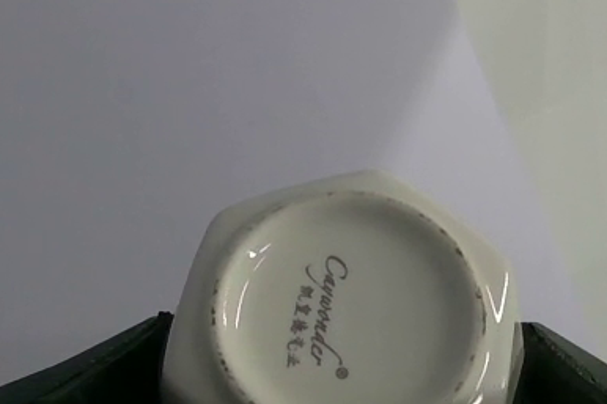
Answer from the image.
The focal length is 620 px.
Q: What distance lies between the white mug and the tips of the gripper?
A: approx. 50 mm
